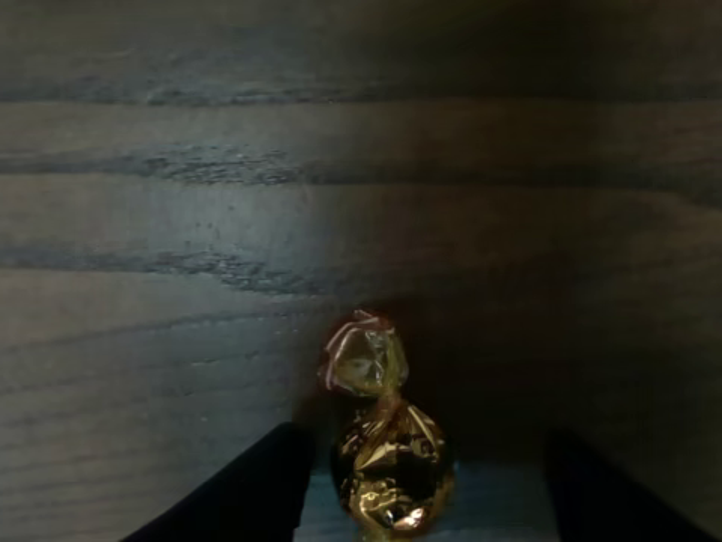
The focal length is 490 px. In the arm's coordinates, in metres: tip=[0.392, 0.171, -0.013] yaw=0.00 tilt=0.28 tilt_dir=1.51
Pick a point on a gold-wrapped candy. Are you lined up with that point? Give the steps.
Gold-wrapped candy: at (391, 450)
Spot straight below the gripper: (435, 427)
Gap right in the image ≈ -0.007 m
Gap up in the image ≈ 0.006 m (measured parallel to the ground, though from here the point appears below the landing spot)
Image right, in the arm's axes = (cos(yaw), sin(yaw)) = (cos(0.00), sin(0.00)) = (1.000, 0.000)
Image up, in the arm's axes = (-sin(yaw), cos(yaw)) = (0.000, 1.000)
Move = gap right × image right + gap up × image up = -0.007 × (1.000, 0.000) + 0.006 × (0.000, 1.000) = (-0.007, 0.006) m
New position = tip + move = (0.392, 0.171) + (-0.007, 0.006) = (0.385, 0.177) m
Distance to move = √((-0.007)² + 0.006²) = 0.009 m
Lined up (within 0.02 m)? 0.009 < 0.02, so yes
